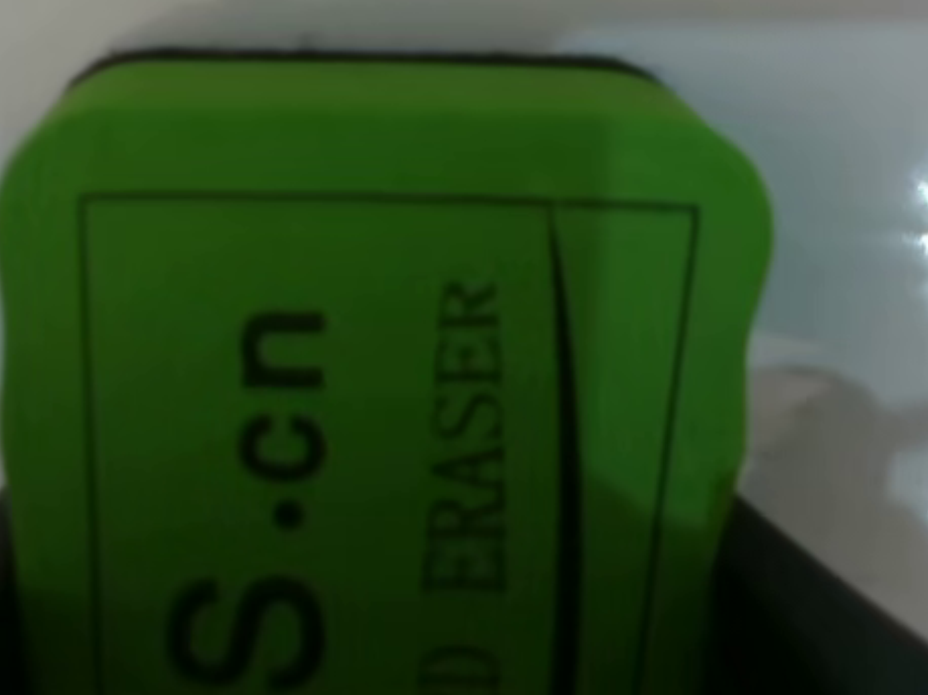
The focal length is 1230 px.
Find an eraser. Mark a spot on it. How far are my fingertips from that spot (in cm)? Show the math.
Where the fingertips would meet: at (350, 534), depth: about 12.0 cm
Eraser: at (383, 408), depth: about 9.5 cm
Ahead = object depth - fingertip depth = 9.5 - 12.0 = -2.5 cm
Right of the fingertips: about 0.2 cm
Down from the fingertips: about -1.6 cm
Total distance = sqrt(ahead^2 + right^2 + down^2) = sqrt((-2.5)^2 + 0.2^2 + (-1.6)^2) = 3.0 cm
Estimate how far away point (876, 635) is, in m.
0.09
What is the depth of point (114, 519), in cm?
9.7
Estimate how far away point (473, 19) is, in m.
0.12
